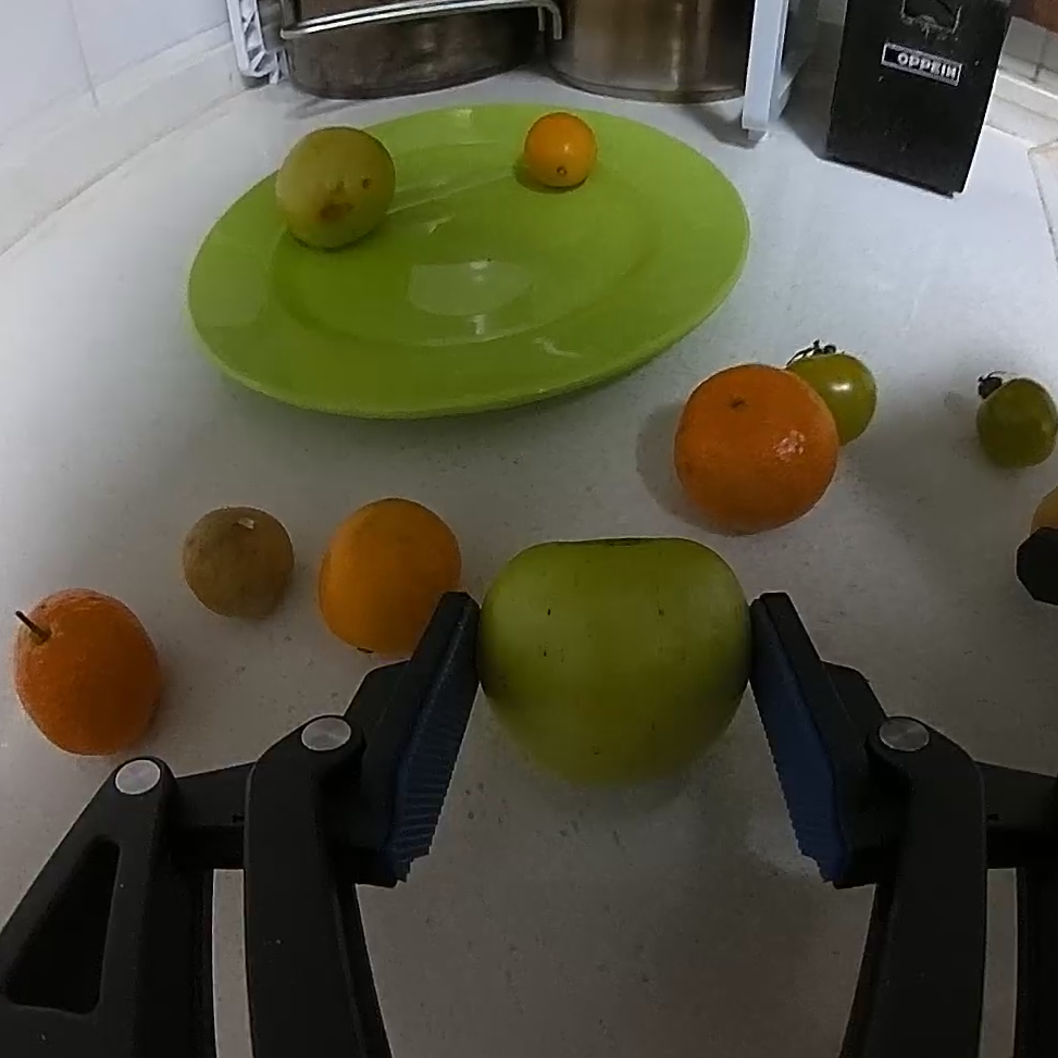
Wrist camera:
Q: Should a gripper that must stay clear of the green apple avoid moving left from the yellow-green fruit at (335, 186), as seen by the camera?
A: No.
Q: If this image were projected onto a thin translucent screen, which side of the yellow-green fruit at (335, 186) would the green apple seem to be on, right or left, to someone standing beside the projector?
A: Right.
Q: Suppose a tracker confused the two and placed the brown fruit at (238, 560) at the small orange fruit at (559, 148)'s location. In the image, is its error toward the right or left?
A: Right.
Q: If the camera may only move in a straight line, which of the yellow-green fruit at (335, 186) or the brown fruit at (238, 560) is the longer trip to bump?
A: The yellow-green fruit.
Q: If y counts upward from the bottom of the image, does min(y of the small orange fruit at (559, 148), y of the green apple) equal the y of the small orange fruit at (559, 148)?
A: No.
